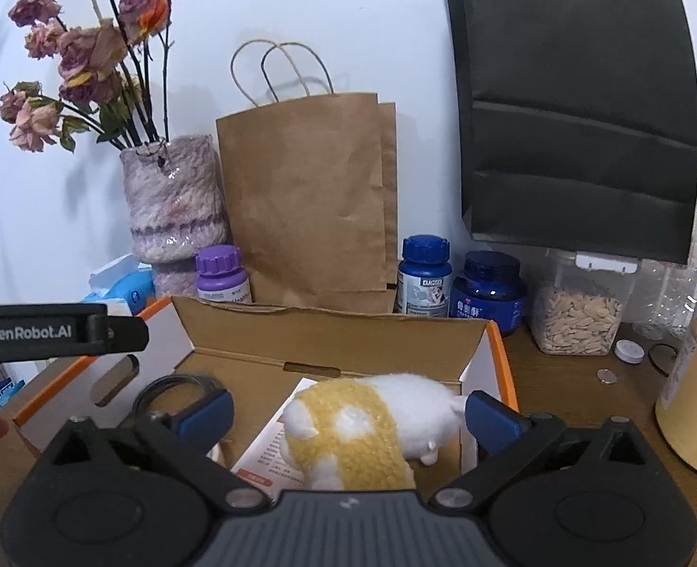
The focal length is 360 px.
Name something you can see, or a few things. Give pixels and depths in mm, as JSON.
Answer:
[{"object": "plush toy", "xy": [364, 426], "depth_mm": 165}, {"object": "printed leaflet", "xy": [268, 457], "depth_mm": 208}]

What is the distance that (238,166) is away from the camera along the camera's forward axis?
0.40 m

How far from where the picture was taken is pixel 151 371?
304 millimetres

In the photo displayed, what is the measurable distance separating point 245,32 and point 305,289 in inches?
14.11

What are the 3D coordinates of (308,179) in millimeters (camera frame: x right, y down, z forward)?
(-42, -110, 365)

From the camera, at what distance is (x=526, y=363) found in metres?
0.33

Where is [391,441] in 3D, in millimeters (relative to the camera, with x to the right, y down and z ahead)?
(21, 78, 164)

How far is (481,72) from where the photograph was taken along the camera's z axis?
0.846ft

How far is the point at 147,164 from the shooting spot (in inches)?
13.58

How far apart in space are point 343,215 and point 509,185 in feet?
0.56

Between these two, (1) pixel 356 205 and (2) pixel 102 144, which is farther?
(2) pixel 102 144

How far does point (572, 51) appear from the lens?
0.23m

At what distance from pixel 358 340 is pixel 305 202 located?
15.9cm

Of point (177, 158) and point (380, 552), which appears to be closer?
point (380, 552)

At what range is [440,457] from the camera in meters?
0.23

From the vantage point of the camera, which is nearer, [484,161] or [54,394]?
[54,394]

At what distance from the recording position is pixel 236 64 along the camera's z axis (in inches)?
15.71

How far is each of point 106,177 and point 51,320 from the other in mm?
557
